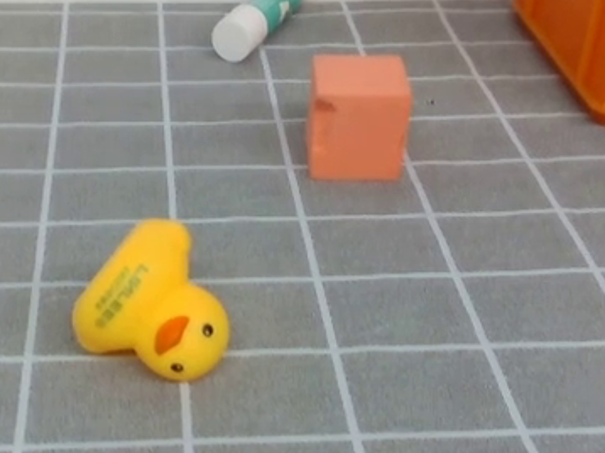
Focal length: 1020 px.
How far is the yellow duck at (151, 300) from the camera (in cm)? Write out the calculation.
True span ≈ 4.4 cm
Edges: (106, 265), (221, 355)
Span in the image = √((221 − 106)² + (355 − 265)²) = 146 px
Distance = focal length × true span / span in the image = 1020 × 4.4 / 146 = 30.7 cm
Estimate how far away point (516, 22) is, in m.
0.549
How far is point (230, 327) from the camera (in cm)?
34.2
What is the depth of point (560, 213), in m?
0.400
